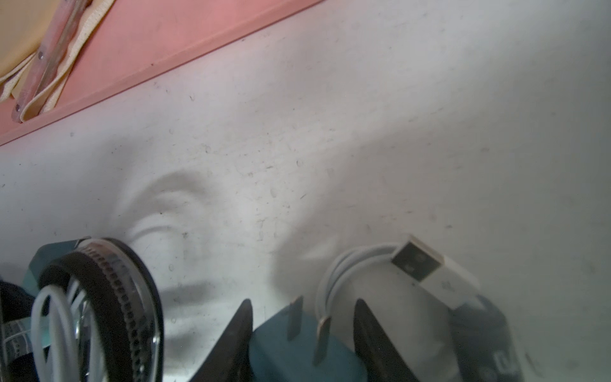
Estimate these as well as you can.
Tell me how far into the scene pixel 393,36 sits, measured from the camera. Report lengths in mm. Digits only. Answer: 99
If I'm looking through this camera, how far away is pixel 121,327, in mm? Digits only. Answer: 72
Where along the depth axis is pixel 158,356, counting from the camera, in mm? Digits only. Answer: 81
